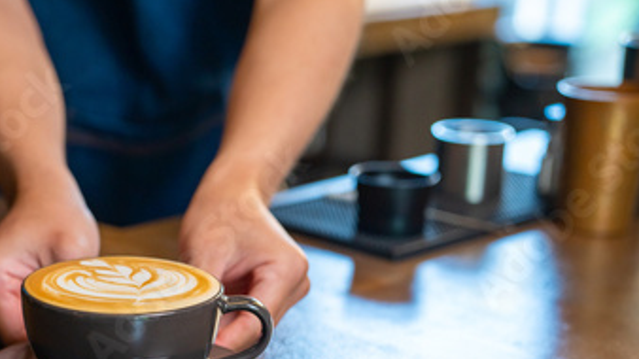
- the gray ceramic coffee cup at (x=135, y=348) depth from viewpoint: 86.4cm.
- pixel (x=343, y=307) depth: 110.2cm.
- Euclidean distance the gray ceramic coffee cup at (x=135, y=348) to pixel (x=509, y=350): 27.8cm.
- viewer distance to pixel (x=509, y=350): 102.8cm.
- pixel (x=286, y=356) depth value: 101.3cm.
